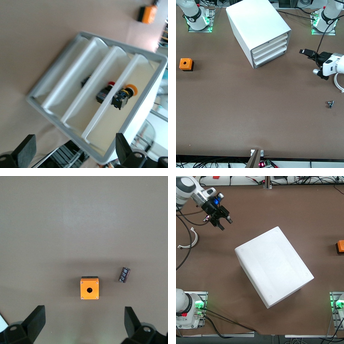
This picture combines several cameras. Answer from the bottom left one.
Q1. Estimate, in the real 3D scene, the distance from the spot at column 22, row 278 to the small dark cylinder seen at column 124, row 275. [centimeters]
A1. approximately 44 cm

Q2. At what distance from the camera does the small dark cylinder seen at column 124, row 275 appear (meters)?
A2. approximately 0.55 m

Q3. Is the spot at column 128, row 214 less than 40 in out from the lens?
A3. yes

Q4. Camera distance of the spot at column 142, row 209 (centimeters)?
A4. approximately 52 cm

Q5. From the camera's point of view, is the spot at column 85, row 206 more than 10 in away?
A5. yes

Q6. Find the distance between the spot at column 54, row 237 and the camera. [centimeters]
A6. approximately 56 cm

